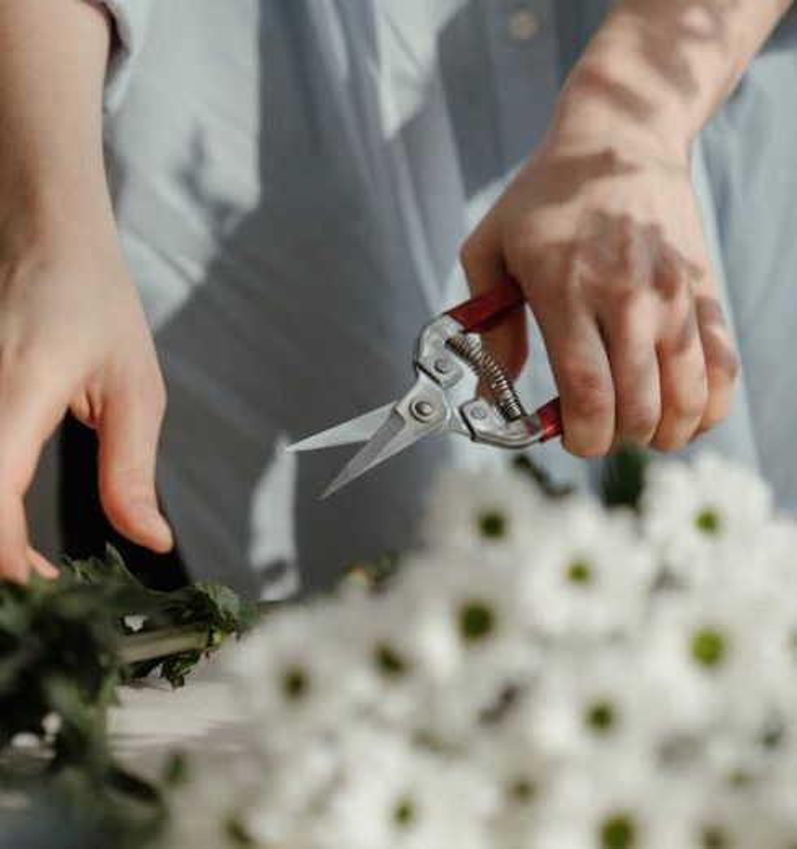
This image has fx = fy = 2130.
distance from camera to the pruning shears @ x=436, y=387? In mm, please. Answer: approx. 853 mm
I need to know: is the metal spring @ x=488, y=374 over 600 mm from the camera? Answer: yep
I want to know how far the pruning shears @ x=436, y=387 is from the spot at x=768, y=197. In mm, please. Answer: approx. 259 mm
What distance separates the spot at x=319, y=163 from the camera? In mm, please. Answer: approx. 1068 mm
